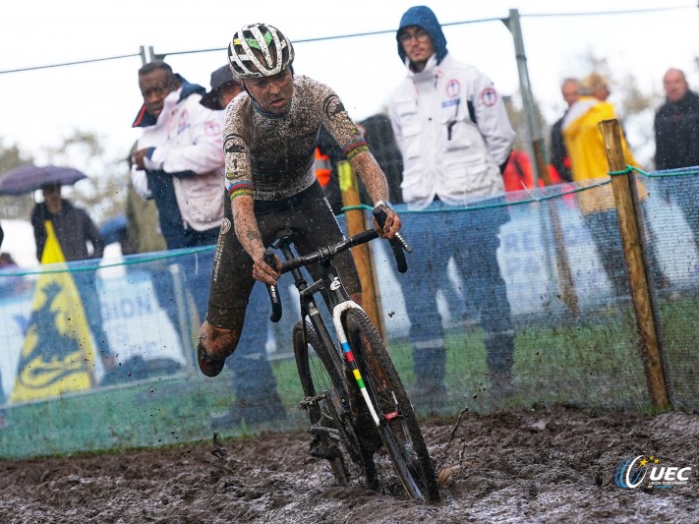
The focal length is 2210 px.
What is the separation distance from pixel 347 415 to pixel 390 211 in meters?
1.38

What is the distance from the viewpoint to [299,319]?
19.0 meters

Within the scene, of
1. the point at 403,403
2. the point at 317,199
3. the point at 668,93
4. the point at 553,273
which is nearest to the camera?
the point at 403,403

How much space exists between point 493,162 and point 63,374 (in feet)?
14.1

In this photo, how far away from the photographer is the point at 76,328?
19.6 m

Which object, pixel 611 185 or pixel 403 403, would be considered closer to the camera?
pixel 403 403

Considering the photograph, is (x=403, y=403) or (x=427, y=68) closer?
(x=403, y=403)

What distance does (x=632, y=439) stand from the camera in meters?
14.0

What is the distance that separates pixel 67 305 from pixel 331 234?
240 inches

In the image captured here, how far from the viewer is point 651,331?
1612cm

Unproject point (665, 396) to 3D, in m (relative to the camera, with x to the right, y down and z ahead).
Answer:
(2.29, 0.98, 16.05)

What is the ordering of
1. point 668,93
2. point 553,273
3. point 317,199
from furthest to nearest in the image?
point 668,93, point 553,273, point 317,199

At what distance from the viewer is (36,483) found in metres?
17.3

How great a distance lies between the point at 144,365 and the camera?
765 inches

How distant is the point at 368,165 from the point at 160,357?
661 cm

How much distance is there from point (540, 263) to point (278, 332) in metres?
2.99

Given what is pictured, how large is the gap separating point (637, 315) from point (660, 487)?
5.00m

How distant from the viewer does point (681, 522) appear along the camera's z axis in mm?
9737

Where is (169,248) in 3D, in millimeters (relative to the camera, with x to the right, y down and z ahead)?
(-1625, -124, 19927)

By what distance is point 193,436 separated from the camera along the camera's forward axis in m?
19.4

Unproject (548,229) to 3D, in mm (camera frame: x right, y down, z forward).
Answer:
(1550, -253, 17245)

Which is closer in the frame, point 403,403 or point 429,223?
point 403,403

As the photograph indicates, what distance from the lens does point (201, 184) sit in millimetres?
18929
